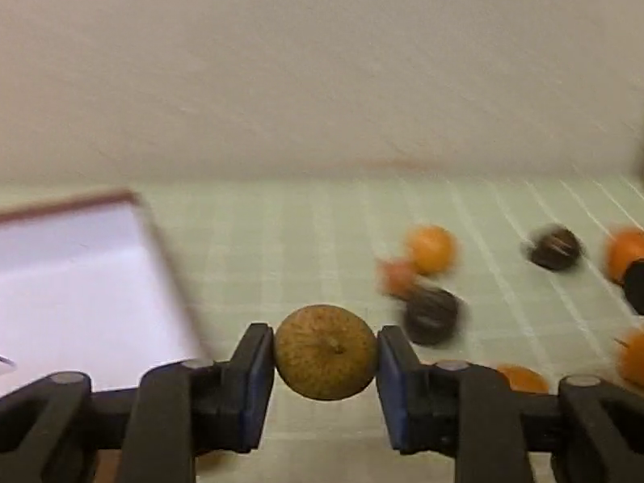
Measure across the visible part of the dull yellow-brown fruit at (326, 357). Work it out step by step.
True span ≈ 2.3 cm
Edges: (326, 304), (326, 400)
Span in the image = 400 - 304 = 96 px
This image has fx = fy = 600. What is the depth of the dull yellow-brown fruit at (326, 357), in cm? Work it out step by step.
Distance = focal length · true span / span in the image = 600 · 2.3 / 96 = 14.4 cm
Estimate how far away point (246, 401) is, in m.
0.108
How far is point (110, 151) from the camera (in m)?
0.514
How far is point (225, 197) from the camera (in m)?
0.485
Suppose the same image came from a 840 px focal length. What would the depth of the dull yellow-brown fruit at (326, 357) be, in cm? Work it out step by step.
Distance = focal length · true span / span in the image = 840 · 2.3 / 96 = 20.1 cm
